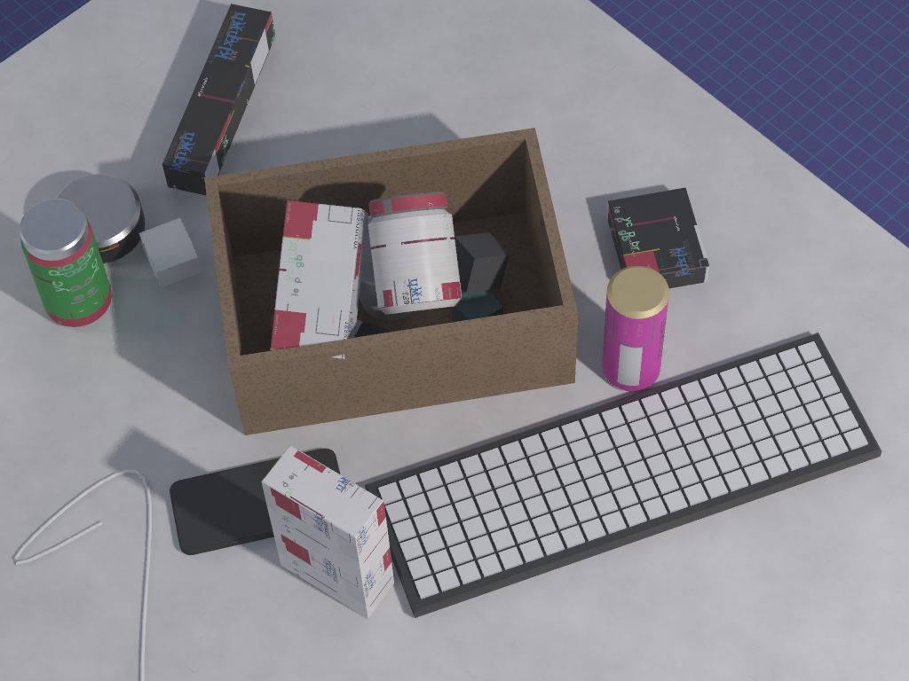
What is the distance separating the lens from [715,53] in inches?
126.45

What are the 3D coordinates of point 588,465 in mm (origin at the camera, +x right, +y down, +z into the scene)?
(117, 110, 1825)

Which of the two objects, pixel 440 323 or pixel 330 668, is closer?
pixel 330 668

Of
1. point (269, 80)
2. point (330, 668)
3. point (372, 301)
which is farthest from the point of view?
point (269, 80)

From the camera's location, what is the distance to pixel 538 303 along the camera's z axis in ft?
6.326

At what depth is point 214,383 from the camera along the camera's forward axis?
74.71 inches

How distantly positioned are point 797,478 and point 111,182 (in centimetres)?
69.4

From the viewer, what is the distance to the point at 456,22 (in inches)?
82.84

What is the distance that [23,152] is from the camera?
6.680 ft

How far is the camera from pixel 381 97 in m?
2.058

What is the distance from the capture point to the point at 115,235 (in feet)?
6.369

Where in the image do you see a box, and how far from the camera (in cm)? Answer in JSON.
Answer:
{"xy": [329, 531], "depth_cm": 166.1}

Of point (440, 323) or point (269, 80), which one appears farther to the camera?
point (269, 80)

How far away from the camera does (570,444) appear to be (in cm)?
183.6

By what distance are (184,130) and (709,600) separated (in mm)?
671

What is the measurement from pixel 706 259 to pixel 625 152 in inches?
6.30

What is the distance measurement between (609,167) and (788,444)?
0.344 m

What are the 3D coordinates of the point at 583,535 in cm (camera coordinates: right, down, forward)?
(11.1, 16.7, 179.5)
